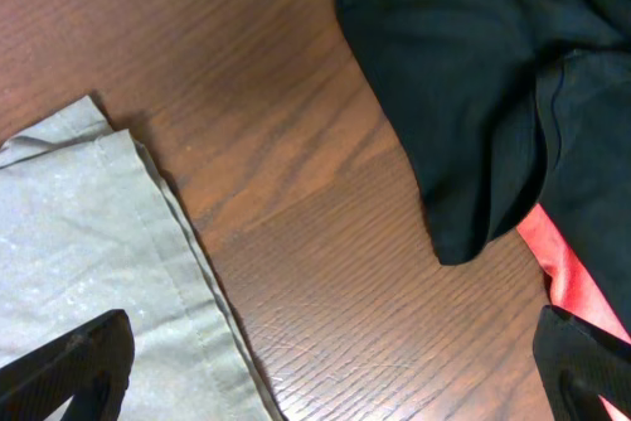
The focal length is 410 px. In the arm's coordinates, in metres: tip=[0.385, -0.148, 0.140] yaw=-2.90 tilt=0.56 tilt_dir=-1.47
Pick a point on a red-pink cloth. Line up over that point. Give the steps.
Red-pink cloth: pixel (576, 295)
Going straight down, the gripper lands at: (308, 282)
Error right in the image ≈ 0.164 m
Error up in the image ≈ -0.008 m
Image right, in the arm's axes = (cos(yaw), sin(yaw)) = (cos(-2.90), sin(-2.90)) = (-0.971, -0.239)
Image up, in the arm's axes = (-sin(yaw), cos(yaw)) = (0.239, -0.971)
Move = error right · image right + error up · image up = 0.164 · (-0.971, -0.239) + (-0.008) · (0.239, -0.971) = (-0.161, -0.031) m
Goal = tip + move = (0.385, -0.148) + (-0.161, -0.031) = (0.224, -0.179) m
Length of the move = √((-0.161)² + (-0.031)²) = 0.164 m
Lined up before moving (within 0.02 m)? 0.164 ≥ 0.02, so no
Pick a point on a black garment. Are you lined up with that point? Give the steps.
Black garment: pixel (551, 72)
Going straight down, the gripper lands at: (308, 282)
Error right in the image ≈ 0.138 m
Error up in the image ≈ 0.122 m
Image right, in the arm's axes = (cos(yaw), sin(yaw)) = (cos(-2.90), sin(-2.90)) = (-0.971, -0.239)
Image up, in the arm's axes = (-sin(yaw), cos(yaw)) = (0.239, -0.971)
Move = error right · image right + error up · image up = 0.138 · (-0.971, -0.239) + 0.122 · (0.239, -0.971) = (-0.105, -0.151) m
Goal = tip + move = (0.385, -0.148) + (-0.105, -0.151) = (0.280, -0.299) m
Length of the move = √((-0.105)² + (-0.151)²) = 0.184 m
Lined up (within 0.02 m)? 0.184 ≥ 0.02, so no
